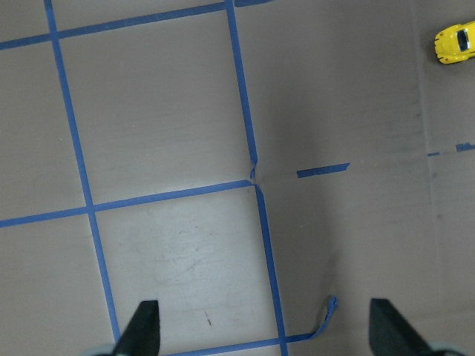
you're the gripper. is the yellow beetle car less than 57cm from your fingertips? yep
